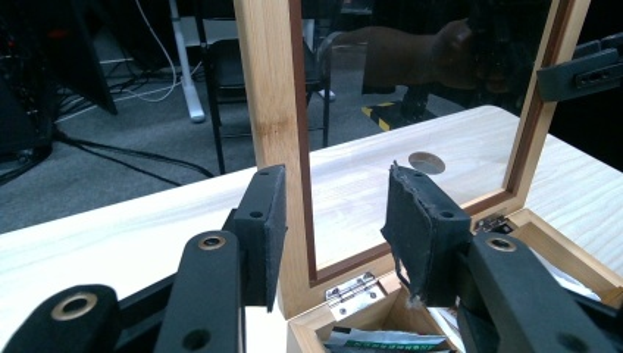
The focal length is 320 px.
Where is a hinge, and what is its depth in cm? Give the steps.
Position in the image: (357, 293)
Opposite edges: (329, 307), (378, 282)
Apparent size = sqrt((378 - 329)^2 + (307 - 282)^2) = 55 px
Physical size: about 3.7 cm
Distance = focal length * physical size / apparent size = 320 * 3.7 / 55 = 21.5 cm
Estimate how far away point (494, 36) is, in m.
0.195
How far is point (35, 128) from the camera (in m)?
1.227
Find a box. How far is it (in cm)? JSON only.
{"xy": [271, 56], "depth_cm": 13.5}
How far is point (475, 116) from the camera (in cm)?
22.0
